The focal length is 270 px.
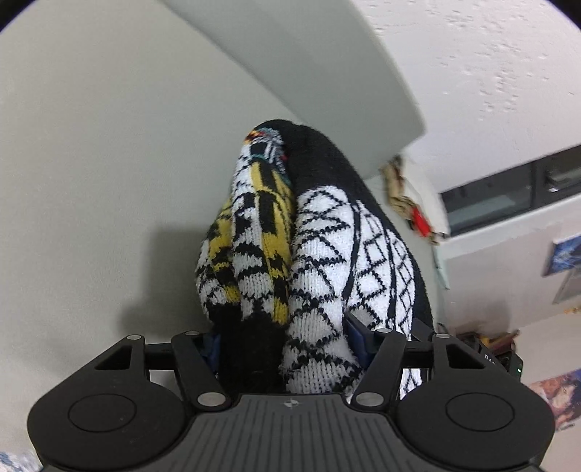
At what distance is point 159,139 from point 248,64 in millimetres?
315

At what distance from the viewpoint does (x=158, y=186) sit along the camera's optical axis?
209 millimetres

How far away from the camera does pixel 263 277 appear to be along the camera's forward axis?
0.119 meters

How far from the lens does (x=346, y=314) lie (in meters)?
0.116

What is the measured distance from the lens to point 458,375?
0.209 ft

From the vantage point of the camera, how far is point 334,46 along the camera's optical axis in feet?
1.353

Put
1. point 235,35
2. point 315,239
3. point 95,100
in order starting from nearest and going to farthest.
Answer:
point 315,239 → point 95,100 → point 235,35

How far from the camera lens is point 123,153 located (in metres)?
0.187

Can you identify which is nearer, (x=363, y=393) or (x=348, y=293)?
(x=363, y=393)

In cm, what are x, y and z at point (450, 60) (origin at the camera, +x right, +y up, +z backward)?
(39.9, 50.8, -47.4)

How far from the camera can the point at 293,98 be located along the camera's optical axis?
0.477 meters

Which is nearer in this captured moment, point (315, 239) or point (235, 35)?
point (315, 239)

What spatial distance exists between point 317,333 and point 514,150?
0.985 metres

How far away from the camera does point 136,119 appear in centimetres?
20.7

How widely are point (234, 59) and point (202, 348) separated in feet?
1.670

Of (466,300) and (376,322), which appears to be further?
(466,300)

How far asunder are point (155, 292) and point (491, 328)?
273.1cm

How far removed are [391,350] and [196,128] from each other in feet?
0.963

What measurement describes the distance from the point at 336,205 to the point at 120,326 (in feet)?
0.500

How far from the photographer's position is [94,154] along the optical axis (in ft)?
0.543

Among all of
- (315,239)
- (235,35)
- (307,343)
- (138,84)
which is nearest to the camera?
(307,343)

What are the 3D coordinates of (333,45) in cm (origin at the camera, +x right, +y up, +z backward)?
(7.6, 41.8, -41.2)

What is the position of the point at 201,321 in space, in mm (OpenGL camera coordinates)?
(-72, -48, -202)
